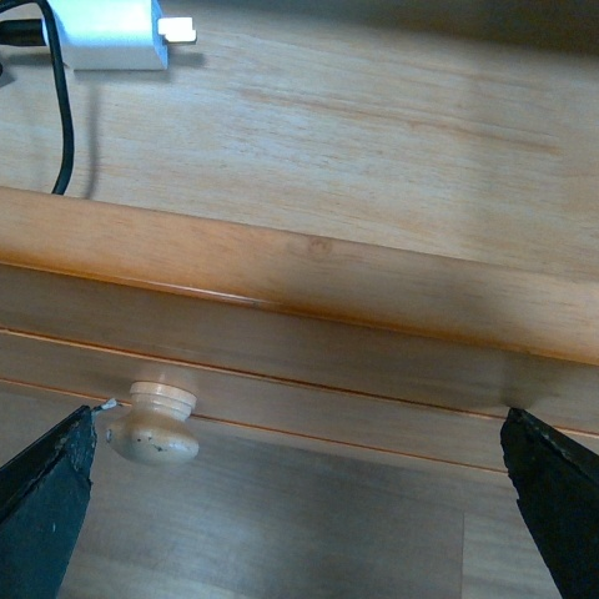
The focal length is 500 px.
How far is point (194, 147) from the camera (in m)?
0.198
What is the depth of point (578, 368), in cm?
8.1
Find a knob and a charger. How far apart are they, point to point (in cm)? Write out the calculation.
Knob: pixel (152, 426), depth ≈ 10.7 cm
Charger: pixel (106, 30), depth ≈ 19.0 cm
Difference in the image plane ≈ 13.7 cm
Depth difference = 19.0 − 10.7 = 8.3 cm
Distance = √(difference in the image plane² + depth difference²) = √(13.7² + 8.3²) = 16.0 cm
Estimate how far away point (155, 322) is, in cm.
8.6
